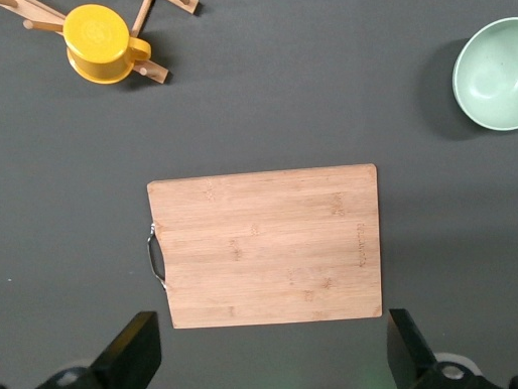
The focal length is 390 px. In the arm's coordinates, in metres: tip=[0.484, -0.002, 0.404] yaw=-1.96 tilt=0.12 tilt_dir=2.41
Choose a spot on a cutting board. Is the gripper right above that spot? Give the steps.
Cutting board: pixel (266, 248)
Spot straight below the gripper: (303, 174)
Offset right in the image: about -0.057 m
Offset up in the image: about -0.111 m
Image right, in the arm's axes = (cos(yaw), sin(yaw)) = (cos(-1.96), sin(-1.96)) = (-0.379, -0.925)
Image up, in the arm's axes = (-sin(yaw), cos(yaw)) = (0.925, -0.379)
Move = offset right * image right + offset up * image up = -0.057 * (-0.379, -0.925) + (-0.111) * (0.925, -0.379) = (-0.081, 0.095) m
Target = tip + move = (0.484, -0.002) + (-0.081, 0.095) = (0.403, 0.093) m
Distance to move = sqrt((-0.081)^2 + 0.095^2) = 0.125 m
Lined up (within 0.02 m)? 0.125 >= 0.02, so no
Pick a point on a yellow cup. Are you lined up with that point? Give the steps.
Yellow cup: pixel (105, 52)
Spot straight below the gripper: (303, 174)
Offset right in the image: about -0.215 m
Offset up in the image: about 0.158 m
Image right, in the arm's axes = (cos(yaw), sin(yaw)) = (cos(-1.96), sin(-1.96)) = (-0.379, -0.925)
Image up, in the arm's axes = (-sin(yaw), cos(yaw)) = (0.925, -0.379)
Move = offset right * image right + offset up * image up = -0.215 * (-0.379, -0.925) + 0.158 * (0.925, -0.379) = (0.228, 0.139) m
Target = tip + move = (0.484, -0.002) + (0.228, 0.139) = (0.712, 0.137) m
Distance to move = sqrt(0.228^2 + 0.139^2) = 0.267 m
Lined up (within 0.02 m)? 0.267 >= 0.02, so no
